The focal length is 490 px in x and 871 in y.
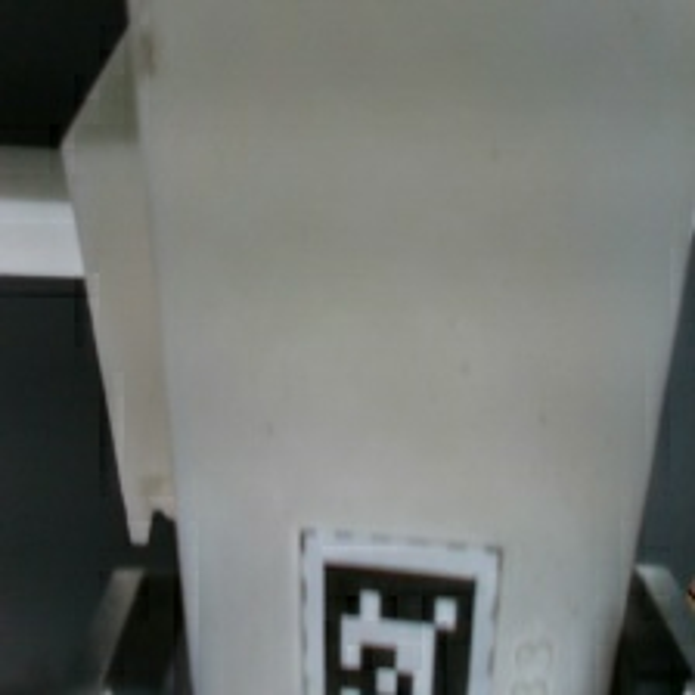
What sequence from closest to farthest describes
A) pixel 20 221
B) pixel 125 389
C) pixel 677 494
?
pixel 125 389, pixel 20 221, pixel 677 494

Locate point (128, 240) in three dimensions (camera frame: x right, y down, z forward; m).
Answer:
(-0.042, -0.011, 0.093)

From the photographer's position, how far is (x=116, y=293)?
0.10m

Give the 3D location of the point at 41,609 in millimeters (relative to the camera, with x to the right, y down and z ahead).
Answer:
(-198, 96, 313)

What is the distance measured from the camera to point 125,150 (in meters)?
0.09

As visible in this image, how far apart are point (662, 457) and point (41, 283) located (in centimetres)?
34.8

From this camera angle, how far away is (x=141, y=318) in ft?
0.32

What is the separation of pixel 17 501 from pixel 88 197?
248 millimetres

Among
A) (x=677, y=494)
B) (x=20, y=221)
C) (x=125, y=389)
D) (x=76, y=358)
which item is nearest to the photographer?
(x=125, y=389)

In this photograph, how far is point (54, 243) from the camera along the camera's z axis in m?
0.20

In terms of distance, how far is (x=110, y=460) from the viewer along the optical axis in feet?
0.91

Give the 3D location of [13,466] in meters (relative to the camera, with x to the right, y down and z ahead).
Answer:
(-0.189, 0.039, 0.274)

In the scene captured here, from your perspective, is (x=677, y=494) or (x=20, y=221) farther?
(x=677, y=494)

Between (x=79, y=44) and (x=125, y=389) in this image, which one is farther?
(x=79, y=44)

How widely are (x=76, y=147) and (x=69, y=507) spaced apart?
0.785ft

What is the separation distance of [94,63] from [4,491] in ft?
0.53

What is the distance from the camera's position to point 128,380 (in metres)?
0.10

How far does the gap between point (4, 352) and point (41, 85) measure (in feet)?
0.29

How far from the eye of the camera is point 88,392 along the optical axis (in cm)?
26.1

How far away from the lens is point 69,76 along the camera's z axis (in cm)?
21.0

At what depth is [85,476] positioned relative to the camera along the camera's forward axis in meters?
0.28

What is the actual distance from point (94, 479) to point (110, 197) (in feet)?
0.73
